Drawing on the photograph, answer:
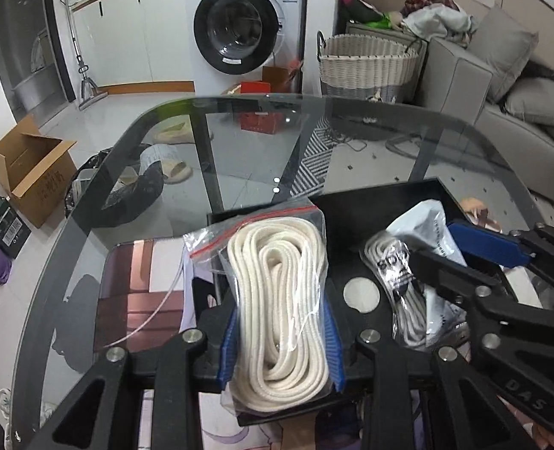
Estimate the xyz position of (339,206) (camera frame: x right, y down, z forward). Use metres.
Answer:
(0.043, -0.013, 0.176)

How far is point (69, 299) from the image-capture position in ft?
0.682

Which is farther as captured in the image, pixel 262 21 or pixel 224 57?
pixel 224 57

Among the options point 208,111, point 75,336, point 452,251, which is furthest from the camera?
point 208,111

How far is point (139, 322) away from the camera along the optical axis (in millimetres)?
180

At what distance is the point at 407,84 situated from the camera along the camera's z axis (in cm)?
98.4

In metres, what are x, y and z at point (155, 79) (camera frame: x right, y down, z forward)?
(-0.823, -0.973, 1.435)

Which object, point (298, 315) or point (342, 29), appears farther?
point (342, 29)

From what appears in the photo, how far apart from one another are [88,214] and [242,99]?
321 millimetres

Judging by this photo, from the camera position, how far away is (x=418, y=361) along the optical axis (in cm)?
6.8

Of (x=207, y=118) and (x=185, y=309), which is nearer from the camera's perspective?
(x=185, y=309)

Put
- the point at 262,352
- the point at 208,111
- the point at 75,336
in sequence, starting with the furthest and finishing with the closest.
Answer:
the point at 208,111
the point at 75,336
the point at 262,352

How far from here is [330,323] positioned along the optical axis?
90 mm

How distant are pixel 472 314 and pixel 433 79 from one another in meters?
1.297

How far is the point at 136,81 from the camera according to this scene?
147.5 cm

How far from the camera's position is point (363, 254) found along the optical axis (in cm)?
18.6

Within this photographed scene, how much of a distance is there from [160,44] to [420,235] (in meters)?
1.745

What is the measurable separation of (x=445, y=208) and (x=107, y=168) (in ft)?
1.357

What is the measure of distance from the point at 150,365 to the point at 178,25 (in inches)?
64.85

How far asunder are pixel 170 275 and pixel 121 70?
1979 millimetres

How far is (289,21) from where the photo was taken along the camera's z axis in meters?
0.933

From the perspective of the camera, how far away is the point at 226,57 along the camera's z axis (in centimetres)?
108.4

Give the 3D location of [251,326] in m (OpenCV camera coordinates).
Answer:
(-0.011, 0.041, 0.101)
